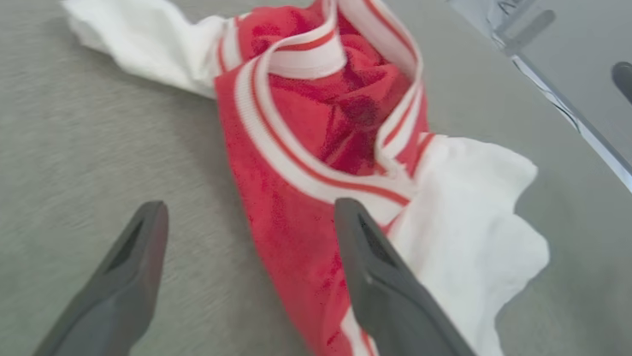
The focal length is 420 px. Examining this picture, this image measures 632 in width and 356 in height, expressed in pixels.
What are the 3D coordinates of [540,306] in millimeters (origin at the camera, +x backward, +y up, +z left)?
(-302, -83, -143)

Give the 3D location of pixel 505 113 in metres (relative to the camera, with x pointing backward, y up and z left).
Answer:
(-0.471, 0.069, -0.197)

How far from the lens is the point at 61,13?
0.221 metres

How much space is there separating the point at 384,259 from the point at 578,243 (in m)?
0.351

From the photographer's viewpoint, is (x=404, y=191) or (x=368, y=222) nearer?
(x=368, y=222)

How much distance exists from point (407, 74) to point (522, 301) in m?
0.168

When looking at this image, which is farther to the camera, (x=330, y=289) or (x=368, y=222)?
(x=330, y=289)

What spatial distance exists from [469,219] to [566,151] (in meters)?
0.351

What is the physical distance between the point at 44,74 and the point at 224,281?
0.442ft

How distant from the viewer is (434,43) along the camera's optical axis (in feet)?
1.605

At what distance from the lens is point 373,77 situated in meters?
0.222

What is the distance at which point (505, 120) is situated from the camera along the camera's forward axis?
1.497ft

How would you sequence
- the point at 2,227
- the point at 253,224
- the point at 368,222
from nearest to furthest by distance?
the point at 368,222
the point at 2,227
the point at 253,224

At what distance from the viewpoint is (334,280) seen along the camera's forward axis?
160 millimetres

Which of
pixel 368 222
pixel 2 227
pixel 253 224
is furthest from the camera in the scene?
pixel 253 224

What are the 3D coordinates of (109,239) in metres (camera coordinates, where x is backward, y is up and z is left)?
(-0.163, -0.025, 0.083)

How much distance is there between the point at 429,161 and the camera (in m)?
0.211

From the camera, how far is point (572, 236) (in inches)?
14.98

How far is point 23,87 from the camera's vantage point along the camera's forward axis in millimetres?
180

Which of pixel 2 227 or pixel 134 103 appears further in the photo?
pixel 134 103

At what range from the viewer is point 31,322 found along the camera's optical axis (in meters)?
0.134

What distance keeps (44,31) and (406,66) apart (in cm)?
19.7

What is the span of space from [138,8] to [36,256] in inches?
5.38
